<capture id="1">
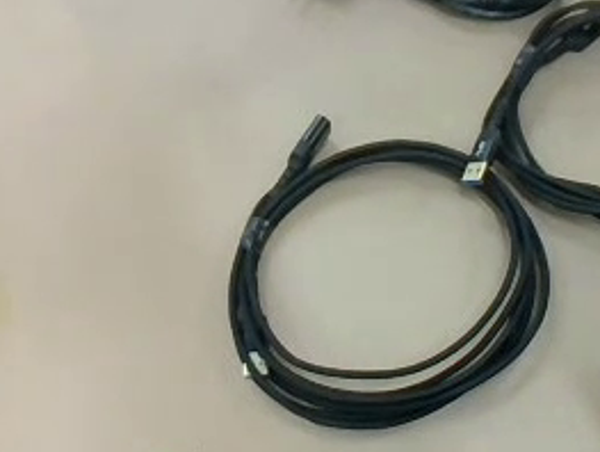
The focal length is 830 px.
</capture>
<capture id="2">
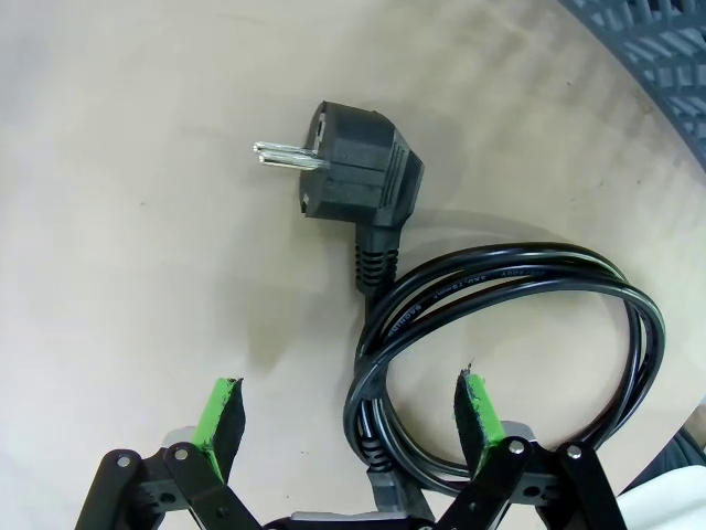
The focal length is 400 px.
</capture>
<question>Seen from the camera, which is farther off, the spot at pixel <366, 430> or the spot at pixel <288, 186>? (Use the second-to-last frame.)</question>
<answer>spot at pixel <288, 186></answer>
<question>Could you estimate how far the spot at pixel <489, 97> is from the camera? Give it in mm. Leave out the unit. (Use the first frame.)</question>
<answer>488</answer>
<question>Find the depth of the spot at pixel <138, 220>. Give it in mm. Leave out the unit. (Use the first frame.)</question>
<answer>492</answer>
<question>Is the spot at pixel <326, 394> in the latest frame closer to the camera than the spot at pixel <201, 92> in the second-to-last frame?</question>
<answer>Yes.</answer>
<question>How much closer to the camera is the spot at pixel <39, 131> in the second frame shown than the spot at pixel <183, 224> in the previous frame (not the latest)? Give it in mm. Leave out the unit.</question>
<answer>350</answer>
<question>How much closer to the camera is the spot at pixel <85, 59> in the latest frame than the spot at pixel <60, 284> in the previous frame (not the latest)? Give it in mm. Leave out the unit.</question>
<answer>355</answer>
